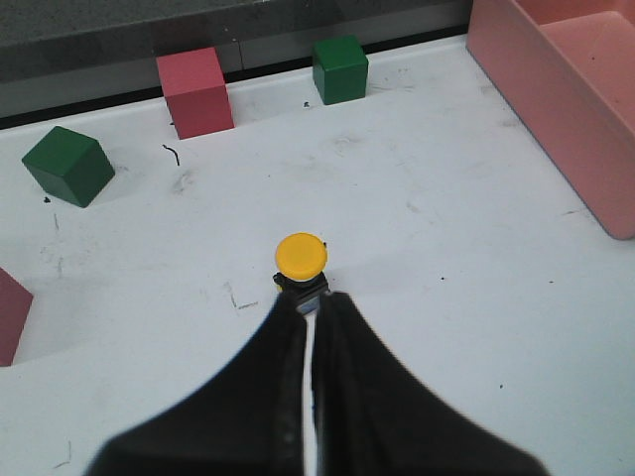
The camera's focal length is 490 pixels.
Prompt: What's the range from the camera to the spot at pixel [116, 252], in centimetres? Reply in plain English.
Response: Looking through the camera, the spot at pixel [116, 252] is about 43.5 centimetres away.

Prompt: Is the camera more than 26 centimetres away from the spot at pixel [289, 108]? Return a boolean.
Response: true

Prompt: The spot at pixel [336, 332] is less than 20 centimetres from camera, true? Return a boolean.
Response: true

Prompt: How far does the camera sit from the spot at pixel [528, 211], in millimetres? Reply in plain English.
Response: Relative to the camera, the spot at pixel [528, 211] sits at a depth of 457 millimetres.

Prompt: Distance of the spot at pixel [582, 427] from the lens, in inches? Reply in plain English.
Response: The z-distance from the camera to the spot at pixel [582, 427] is 13.8 inches.

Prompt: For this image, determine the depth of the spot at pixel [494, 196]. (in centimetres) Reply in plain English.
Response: The spot at pixel [494, 196] appears at a camera distance of 46.8 centimetres.

